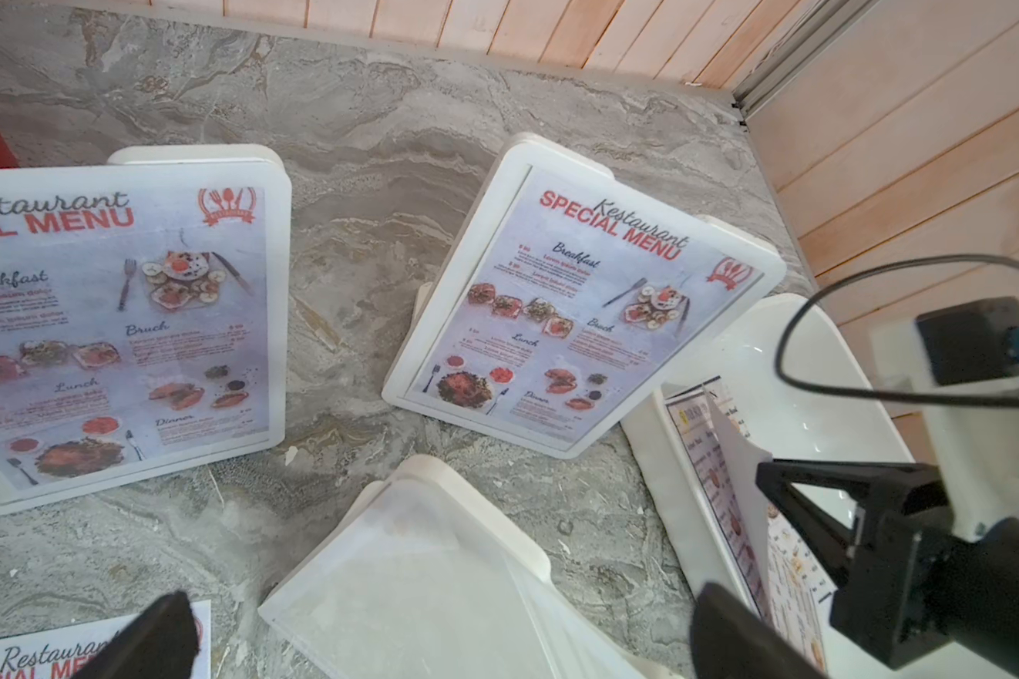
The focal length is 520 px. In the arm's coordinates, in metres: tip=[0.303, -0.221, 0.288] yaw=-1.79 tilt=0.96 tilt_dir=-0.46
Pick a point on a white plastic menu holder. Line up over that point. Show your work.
White plastic menu holder: at (45, 319)
Going straight down, the gripper lands at: (321, 595)
Offset right in the image ≈ -0.122 m
Offset up in the image ≈ 0.093 m
Image right, in the arm's axes = (cos(yaw), sin(yaw)) = (cos(-1.79), sin(-1.79)) = (-0.217, -0.976)
Image up, in the arm's axes = (-sin(yaw), cos(yaw)) = (0.976, -0.217)
Move = offset right × image right + offset up × image up = -0.122 × (-0.217, -0.976) + 0.093 × (0.976, -0.217) = (0.117, 0.099) m
Goal = tip + move = (0.303, -0.221) + (0.117, 0.099) = (0.420, -0.122) m
Distance to move = √(0.117² + 0.099²) = 0.153 m
Lined up before moving (within 0.02 m)? 0.153 ≥ 0.02, so no
